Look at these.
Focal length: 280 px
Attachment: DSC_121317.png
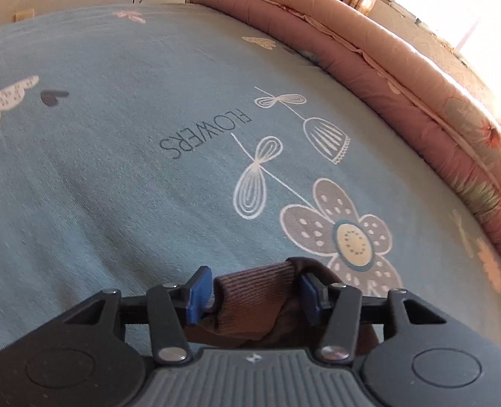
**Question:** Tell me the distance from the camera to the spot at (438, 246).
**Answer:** 37.0 centimeters

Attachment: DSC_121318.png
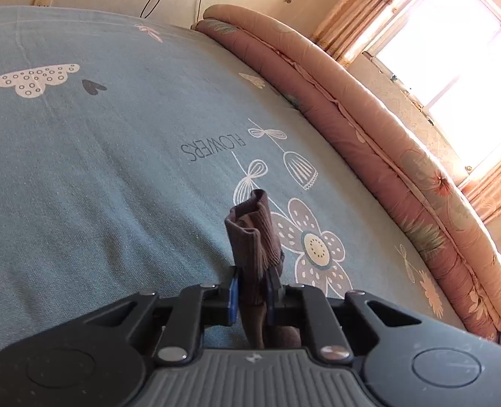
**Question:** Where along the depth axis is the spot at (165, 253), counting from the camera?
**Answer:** 23.4 centimeters

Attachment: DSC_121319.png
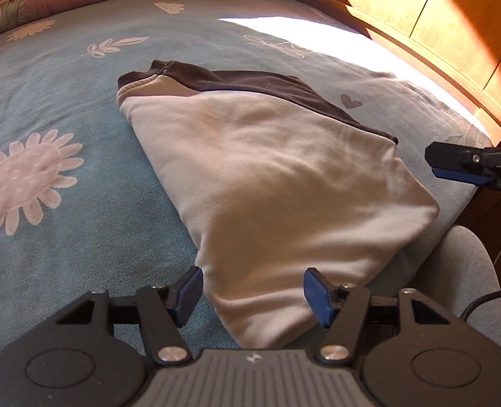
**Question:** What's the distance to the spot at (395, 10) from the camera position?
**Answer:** 57.5 centimeters

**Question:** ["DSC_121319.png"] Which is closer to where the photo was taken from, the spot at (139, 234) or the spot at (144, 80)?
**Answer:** The spot at (139, 234)

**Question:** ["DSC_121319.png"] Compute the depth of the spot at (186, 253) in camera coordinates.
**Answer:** 19.5 centimeters

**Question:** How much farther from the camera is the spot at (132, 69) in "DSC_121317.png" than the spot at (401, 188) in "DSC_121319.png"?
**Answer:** 9.4 centimeters

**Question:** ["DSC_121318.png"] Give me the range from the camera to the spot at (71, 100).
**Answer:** 26.7 centimeters

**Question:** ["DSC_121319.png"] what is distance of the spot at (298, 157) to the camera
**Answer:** 22.5 centimeters

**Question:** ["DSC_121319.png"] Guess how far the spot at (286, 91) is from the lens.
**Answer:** 29.7 centimeters

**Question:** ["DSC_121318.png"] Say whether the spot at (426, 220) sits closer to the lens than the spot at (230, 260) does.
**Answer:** Nope

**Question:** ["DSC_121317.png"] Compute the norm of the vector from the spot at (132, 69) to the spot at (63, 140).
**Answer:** 17.1 centimeters

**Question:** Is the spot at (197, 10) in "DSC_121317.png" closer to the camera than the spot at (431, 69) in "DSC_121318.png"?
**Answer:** Yep

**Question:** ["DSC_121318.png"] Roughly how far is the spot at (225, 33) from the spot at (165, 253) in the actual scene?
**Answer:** 86.9 centimeters

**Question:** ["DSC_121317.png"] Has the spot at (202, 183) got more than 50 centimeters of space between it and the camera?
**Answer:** Nope

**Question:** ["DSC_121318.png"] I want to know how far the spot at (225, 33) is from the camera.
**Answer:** 82.8 centimeters

